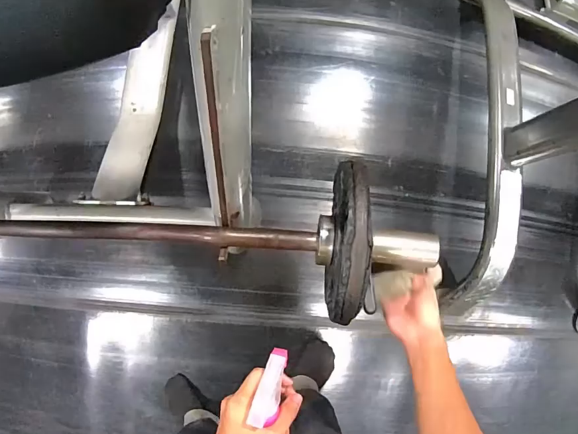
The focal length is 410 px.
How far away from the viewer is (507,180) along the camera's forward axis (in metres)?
0.86

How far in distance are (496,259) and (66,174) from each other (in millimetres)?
1206

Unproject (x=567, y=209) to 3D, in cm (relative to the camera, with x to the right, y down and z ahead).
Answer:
(90.4, -6.3, 110.8)

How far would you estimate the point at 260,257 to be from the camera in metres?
1.12

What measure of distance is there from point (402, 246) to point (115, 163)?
0.68 metres

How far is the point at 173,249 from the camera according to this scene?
1.09m

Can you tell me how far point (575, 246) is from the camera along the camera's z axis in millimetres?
1110

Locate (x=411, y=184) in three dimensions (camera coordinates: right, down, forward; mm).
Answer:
(332, -94, 1082)

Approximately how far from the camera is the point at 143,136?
3.114 ft

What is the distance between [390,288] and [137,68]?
2.814 ft

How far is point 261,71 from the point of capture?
1063mm

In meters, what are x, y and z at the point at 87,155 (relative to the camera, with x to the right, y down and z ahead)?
(-0.589, -0.200, 1.091)

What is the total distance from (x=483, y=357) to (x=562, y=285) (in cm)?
38.4

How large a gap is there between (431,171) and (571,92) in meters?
0.61

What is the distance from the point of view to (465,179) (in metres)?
1.08

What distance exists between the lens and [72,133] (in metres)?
1.09

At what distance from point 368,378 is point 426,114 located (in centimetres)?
78.5

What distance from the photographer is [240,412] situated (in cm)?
37.1
